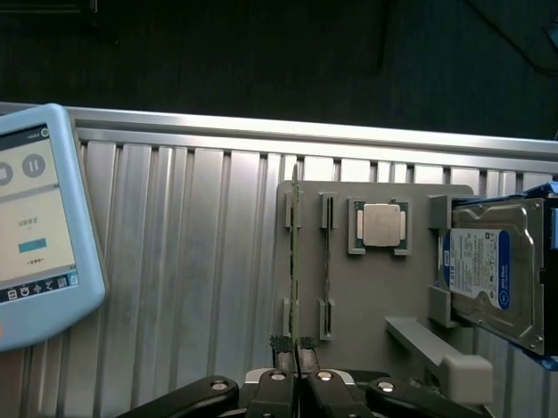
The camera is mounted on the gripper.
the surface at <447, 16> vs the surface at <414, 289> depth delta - 0.92 m.
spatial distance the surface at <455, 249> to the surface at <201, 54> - 1.18 m.
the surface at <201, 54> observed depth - 1.25 m.
